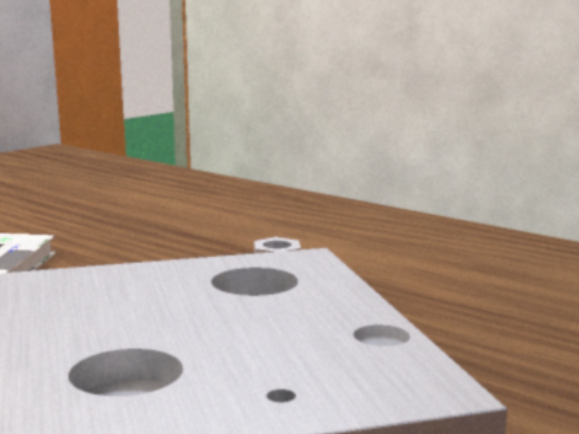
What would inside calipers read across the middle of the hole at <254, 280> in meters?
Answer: 0.040 metres
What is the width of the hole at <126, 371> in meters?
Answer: 0.039 metres
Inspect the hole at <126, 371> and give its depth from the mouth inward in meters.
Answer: 0.013 metres
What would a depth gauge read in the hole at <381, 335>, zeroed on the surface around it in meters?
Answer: 0.004 metres
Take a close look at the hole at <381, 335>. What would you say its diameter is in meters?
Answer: 0.022 metres
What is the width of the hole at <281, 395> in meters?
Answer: 0.010 metres
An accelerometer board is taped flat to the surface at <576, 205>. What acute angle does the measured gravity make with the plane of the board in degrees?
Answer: 0°
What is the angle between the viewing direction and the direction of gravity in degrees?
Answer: 75°
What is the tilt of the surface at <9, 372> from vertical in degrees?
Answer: 90°
